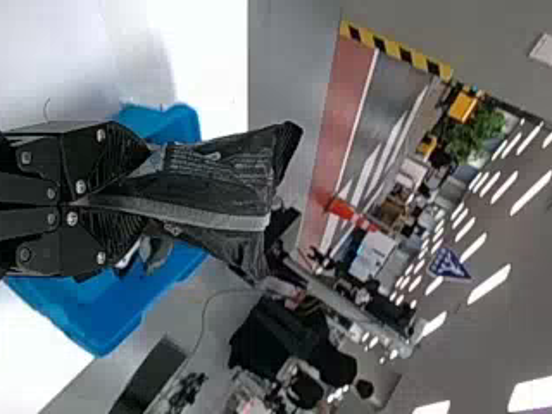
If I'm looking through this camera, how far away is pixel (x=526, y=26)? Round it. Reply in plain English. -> The z-distance from the camera to pixel (x=526, y=26) is 6 feet.
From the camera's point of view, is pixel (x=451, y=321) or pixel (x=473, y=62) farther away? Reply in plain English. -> Comparing pixel (x=473, y=62) with pixel (x=451, y=321), the object at greater depth is pixel (x=451, y=321).
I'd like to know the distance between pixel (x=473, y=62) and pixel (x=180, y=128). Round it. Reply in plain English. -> The direct distance between pixel (x=473, y=62) and pixel (x=180, y=128) works out to 7 feet.
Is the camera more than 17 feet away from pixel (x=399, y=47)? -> No
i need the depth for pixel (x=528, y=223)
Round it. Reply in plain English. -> From where the picture was taken, pixel (x=528, y=223) is about 19 feet away.
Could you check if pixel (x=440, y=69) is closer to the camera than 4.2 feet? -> No
